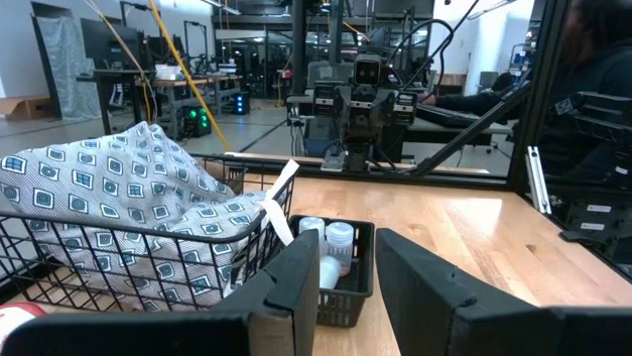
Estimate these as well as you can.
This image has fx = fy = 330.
How much deeper does pixel [246, 49] sit in the image than pixel [574, 315] in centimetres?
Answer: 497.0cm
How much deeper does pixel [548, 235] sit in the image than the grey dotted-pattern cloth at [125, 203] in centimetres?
Answer: 16.4cm
How much deeper does pixel [509, 265] sit in the image than pixel [180, 293] in centimetres?
Answer: 14.4cm
How much deeper does pixel [219, 49] sit in the image than pixel [499, 117] in centimetres?
Answer: 425.9cm
